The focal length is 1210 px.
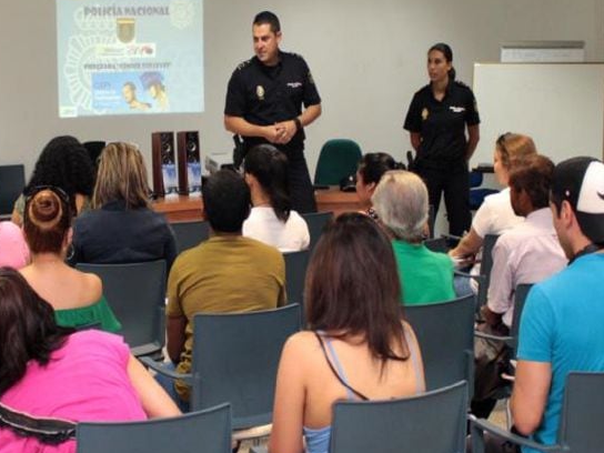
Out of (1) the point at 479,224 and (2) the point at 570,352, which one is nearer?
(2) the point at 570,352

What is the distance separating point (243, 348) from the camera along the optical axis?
3.94m

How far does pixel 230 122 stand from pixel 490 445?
4451mm

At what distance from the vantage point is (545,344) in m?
3.20

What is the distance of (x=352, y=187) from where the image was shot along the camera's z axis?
30.5ft

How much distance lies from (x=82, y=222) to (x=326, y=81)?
22.3 ft

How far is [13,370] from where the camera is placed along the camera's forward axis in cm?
293

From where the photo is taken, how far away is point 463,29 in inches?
477

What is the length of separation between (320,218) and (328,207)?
2.50 m

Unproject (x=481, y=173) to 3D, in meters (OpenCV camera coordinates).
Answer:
(1.66, -0.49, 11.25)

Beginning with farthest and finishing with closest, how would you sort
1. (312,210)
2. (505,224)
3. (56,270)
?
(312,210)
(505,224)
(56,270)

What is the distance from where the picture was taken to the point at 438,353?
4151 millimetres

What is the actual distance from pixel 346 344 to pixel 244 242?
1.30m

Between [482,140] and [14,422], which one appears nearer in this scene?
[14,422]

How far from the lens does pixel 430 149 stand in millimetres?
9599

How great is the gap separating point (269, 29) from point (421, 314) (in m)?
3.81

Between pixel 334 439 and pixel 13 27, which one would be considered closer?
pixel 334 439

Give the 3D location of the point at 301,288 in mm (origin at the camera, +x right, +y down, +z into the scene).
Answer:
(-3, 264, 5171)

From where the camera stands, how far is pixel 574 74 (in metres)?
11.0

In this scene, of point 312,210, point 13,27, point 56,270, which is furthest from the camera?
point 13,27

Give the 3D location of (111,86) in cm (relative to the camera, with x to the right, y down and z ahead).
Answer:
(-169, -125, 1065)

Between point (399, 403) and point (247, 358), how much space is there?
3.70ft

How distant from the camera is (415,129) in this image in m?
9.81
